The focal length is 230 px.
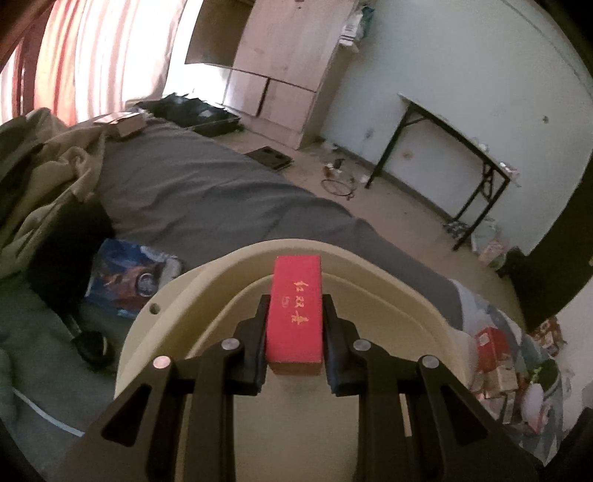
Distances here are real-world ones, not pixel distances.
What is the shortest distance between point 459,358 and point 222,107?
1.978 metres

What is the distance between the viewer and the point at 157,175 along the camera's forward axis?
22.6 centimetres

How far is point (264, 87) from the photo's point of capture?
1322 mm

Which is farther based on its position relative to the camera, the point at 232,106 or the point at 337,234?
the point at 232,106

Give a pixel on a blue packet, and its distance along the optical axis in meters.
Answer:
[126, 275], 0.139 meters

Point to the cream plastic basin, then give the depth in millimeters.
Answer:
(222, 275), 143 millimeters

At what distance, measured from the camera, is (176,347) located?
0.106 m

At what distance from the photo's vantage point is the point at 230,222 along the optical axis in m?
0.219

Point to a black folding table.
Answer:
(459,137)

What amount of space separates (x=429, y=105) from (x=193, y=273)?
1901mm

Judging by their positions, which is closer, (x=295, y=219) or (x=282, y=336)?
(x=282, y=336)

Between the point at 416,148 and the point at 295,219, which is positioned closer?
the point at 295,219

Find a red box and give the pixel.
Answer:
(295, 313)

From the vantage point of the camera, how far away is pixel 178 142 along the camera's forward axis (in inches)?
11.11

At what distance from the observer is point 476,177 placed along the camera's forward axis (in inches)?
52.70

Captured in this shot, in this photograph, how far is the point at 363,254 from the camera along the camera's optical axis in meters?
0.246

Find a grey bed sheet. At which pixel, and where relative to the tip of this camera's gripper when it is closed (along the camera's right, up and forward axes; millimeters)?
(207, 193), offset (-92, 91, 102)

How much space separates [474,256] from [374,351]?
206.1cm

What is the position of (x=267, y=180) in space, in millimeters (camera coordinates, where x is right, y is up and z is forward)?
(-30, 82, 278)

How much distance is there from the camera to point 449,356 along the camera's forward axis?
0.525 feet

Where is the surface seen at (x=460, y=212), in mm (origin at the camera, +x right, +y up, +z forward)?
(1446, 279, 1529)

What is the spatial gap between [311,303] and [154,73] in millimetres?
2093
